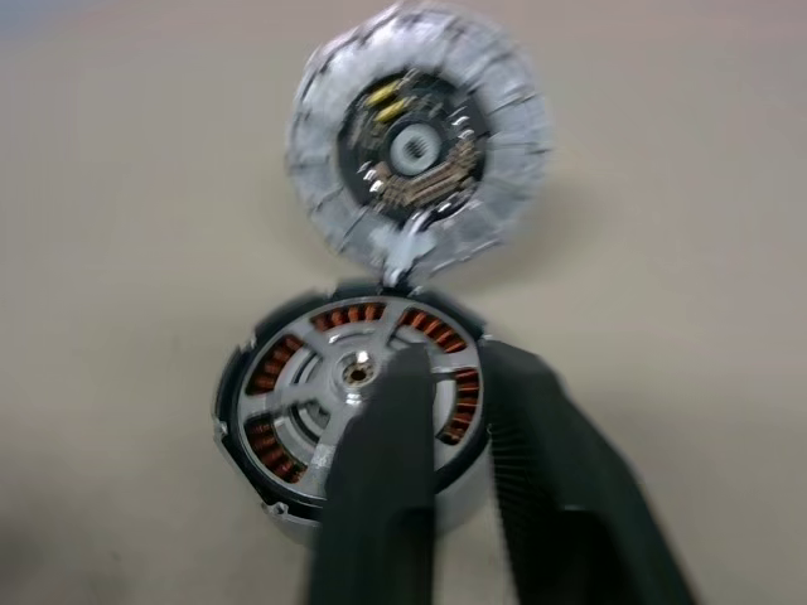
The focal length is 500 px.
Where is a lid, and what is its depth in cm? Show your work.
Position in the image: (419, 131)
Endpoints: (299, 198), (534, 81)
Span in pixels = √((534 − 299)² + (198 − 81)²) = 263 px
Physical span ≈ 9.0 cm
Depth = focal length × physical span / span in pixels = 500 × 9.0 / 263 = 17.1 cm
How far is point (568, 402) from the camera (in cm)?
7.4
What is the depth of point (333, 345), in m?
0.171
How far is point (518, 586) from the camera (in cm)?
7.4
